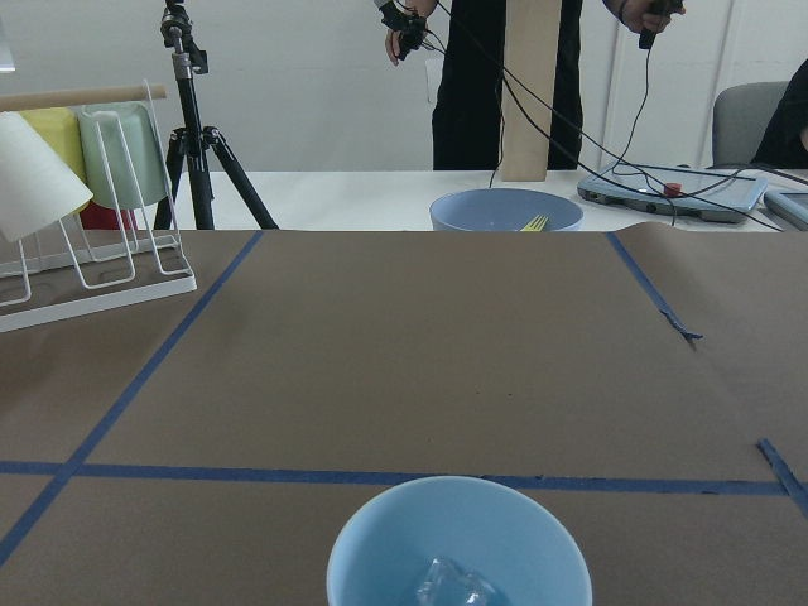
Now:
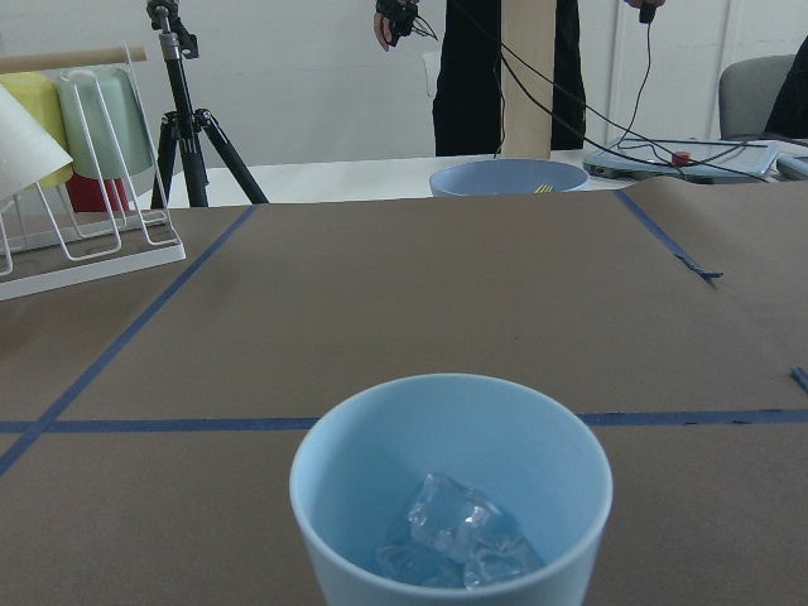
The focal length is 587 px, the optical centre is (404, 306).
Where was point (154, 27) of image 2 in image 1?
[167, 44]
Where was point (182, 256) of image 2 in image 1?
[193, 287]
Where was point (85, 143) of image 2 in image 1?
[104, 177]
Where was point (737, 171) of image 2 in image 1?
[726, 206]
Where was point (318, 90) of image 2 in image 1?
[319, 90]
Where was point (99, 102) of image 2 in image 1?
[120, 140]
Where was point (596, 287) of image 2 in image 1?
[585, 341]
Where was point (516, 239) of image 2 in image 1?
[512, 283]
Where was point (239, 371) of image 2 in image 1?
[253, 418]
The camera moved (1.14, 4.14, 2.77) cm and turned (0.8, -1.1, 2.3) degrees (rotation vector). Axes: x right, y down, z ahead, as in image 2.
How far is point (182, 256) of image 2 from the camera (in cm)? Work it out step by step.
In image 1: (193, 287)
Lens distortion: small
With the camera's turn undone = (193, 287) rotated by (-0.8, 1.1, -2.3) degrees = (205, 303)
Parallax in y = 303 − 256 = 47 px
Pixels from centre = 303 − 306 = -3 px
Depth = (focal length × move down − pixels from centre × move ahead) / parallax = (587 × 4.14 − (-3) × 2.77) / 47 = (2430.18 − (-8.31)) / 47 = 2438.49 / 47 = 51.9 cm
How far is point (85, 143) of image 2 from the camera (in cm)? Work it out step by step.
In image 1: (104, 177)
Lens distortion: small
With the camera's turn undone = (104, 177) rotated by (-0.8, 1.1, -2.3) degrees = (114, 199)
Parallax in y = 199 − 143 = 56 px
Pixels from centre = 199 − 306 = -107 px
Depth = (focal length × move down − pixels from centre × move ahead) / parallax = (587 × 4.14 − (-107) × 2.77) / 56 = (2430.18 − (-296.39)) / 56 = 2726.57 / 56 = 48.7 cm
